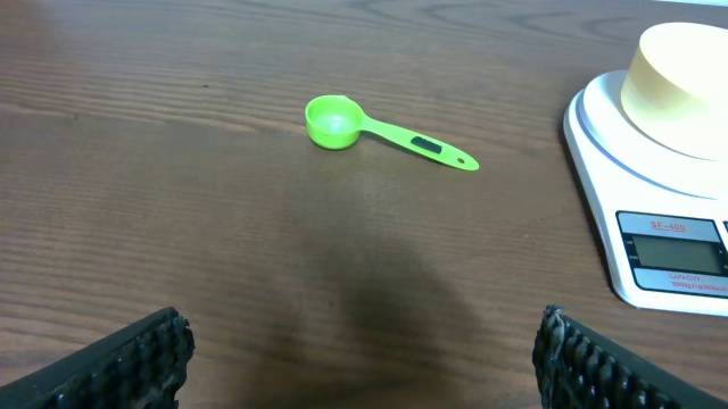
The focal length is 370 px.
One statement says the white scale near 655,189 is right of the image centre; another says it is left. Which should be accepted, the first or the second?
the first
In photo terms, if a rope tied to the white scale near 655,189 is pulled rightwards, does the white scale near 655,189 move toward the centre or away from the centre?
away from the centre
